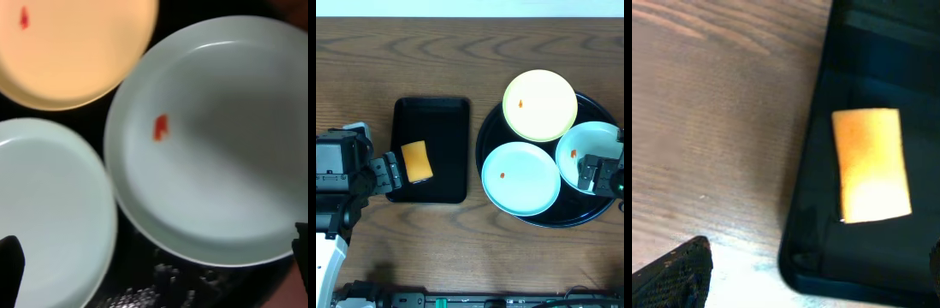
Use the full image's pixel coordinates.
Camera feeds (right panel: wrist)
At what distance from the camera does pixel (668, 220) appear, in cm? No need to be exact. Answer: 24 cm.
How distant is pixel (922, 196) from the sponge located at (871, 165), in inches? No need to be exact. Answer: 3 in.
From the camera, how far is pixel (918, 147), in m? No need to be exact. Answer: 0.26 m.
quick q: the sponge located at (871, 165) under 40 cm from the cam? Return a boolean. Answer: True
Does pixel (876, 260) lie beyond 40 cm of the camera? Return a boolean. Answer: False
